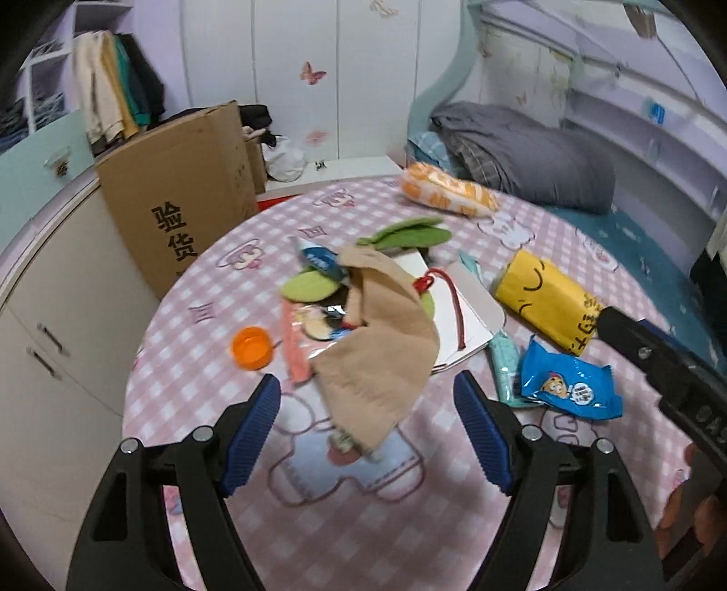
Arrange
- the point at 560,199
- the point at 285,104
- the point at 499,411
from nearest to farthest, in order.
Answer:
the point at 499,411
the point at 560,199
the point at 285,104

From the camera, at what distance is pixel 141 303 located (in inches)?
31.06

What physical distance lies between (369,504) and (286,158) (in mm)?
1281

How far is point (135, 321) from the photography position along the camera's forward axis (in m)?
0.741

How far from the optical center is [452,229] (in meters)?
0.294

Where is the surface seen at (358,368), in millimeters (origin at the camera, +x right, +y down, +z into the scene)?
(-4, 34, 144)

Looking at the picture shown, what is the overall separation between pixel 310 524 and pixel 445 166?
4.333 ft

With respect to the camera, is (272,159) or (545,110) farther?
(545,110)

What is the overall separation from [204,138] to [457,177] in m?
0.974

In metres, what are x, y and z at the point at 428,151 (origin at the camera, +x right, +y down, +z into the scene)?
(0.312, -0.759, 1.218)

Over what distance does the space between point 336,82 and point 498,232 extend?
50.38 inches

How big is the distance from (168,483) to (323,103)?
149.6cm

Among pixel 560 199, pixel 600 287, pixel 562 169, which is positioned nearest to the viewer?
pixel 600 287

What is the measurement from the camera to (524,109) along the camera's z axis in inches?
47.87

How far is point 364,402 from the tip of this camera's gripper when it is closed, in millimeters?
17

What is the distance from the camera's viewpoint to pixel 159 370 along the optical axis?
17.4 cm

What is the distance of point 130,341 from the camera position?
2.284 ft

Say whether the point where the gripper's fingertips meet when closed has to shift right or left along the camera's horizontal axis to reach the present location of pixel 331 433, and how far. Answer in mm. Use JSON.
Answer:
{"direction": "left", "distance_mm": 20}

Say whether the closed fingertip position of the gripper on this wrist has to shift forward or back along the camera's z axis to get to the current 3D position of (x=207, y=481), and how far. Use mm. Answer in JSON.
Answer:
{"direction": "back", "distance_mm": 79}

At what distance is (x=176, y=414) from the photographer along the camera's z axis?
0.495 feet

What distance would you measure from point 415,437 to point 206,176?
0.808 meters

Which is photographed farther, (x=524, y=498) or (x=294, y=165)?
(x=294, y=165)

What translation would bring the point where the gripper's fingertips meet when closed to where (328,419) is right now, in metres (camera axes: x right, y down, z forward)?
(-0.022, 0.035, 0.026)

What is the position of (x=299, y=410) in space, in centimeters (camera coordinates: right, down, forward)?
(-4.1, 6.6, 16.0)

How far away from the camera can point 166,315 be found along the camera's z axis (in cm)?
21.2

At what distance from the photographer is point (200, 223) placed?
2.406 ft

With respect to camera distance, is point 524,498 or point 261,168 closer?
point 524,498
